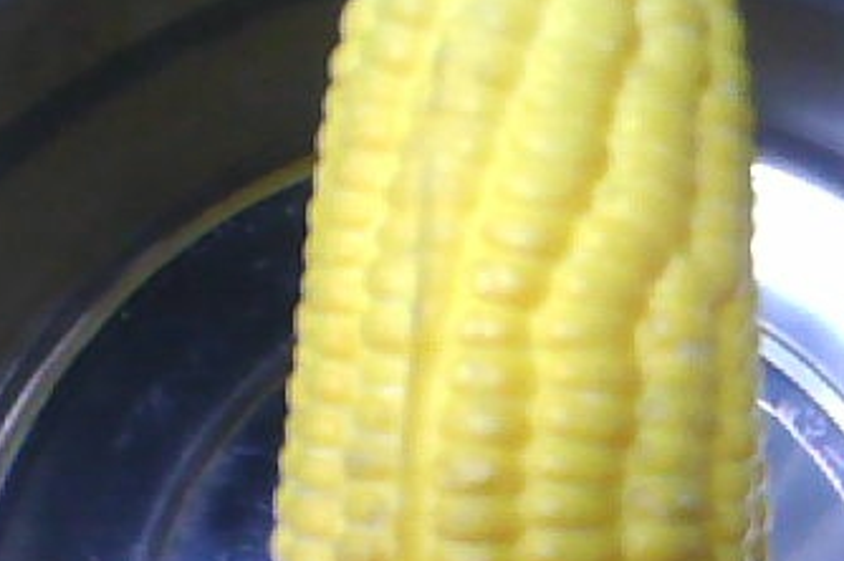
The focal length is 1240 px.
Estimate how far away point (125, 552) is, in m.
0.200
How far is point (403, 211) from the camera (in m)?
0.104
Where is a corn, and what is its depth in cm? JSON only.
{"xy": [516, 547], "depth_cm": 9.7}
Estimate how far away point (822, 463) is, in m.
0.204
